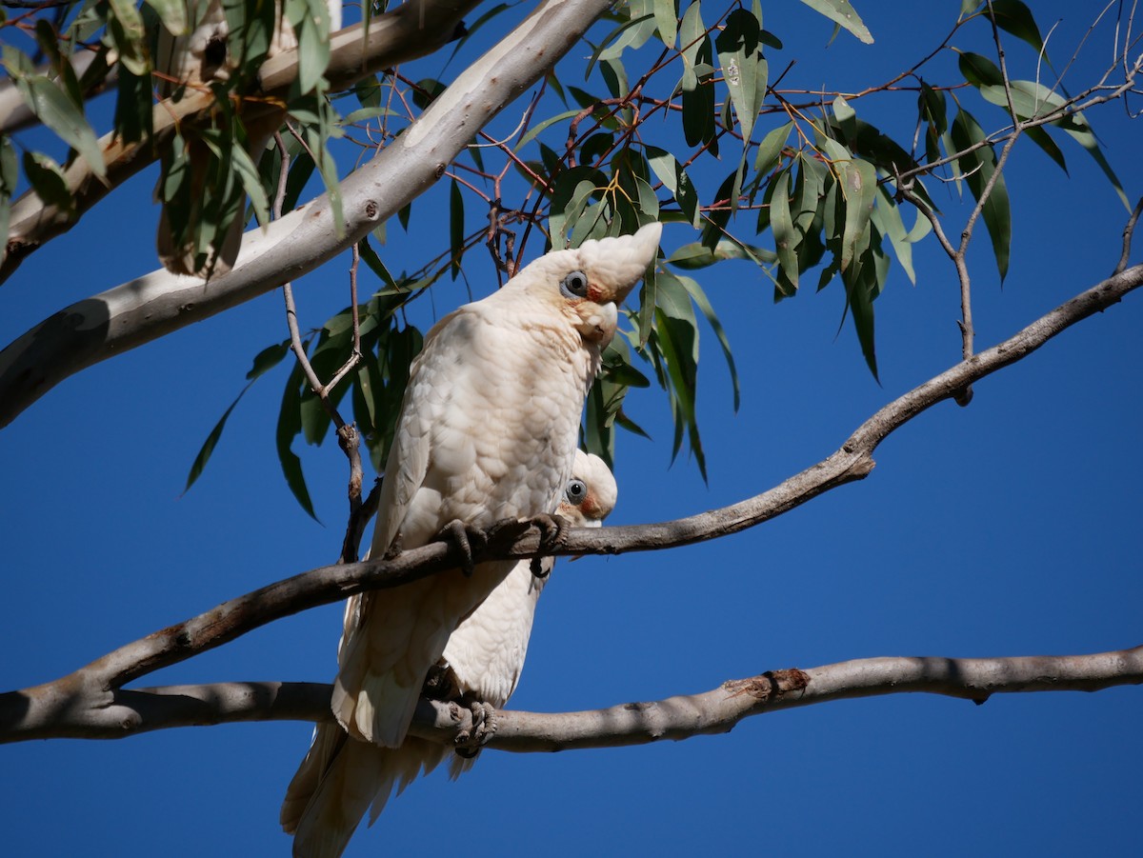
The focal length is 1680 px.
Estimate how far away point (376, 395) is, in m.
1.458
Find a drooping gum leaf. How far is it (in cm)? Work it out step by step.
Pixel: (743, 67)
Edge pixels: (737, 9), (749, 144)
Size in pixels = √((749 − 737)² + (144 − 9)²) = 136 px
Actual size ≈ 9.5 cm
Distance = focal length × actual size ÷ size in pixels = 1680 × 9.5 ÷ 136 = 117.4 cm
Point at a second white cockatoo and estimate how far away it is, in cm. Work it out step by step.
Pixel: (479, 456)
Edge pixels: (347, 730), (589, 241)
Size in pixels = √((589 − 347)² + (730 − 241)²) = 546 px
Actual size ≈ 38.0 cm
Distance = focal length × actual size ÷ size in pixels = 1680 × 38.0 ÷ 546 = 116.9 cm
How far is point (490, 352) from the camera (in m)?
1.169
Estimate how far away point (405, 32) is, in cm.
100.4
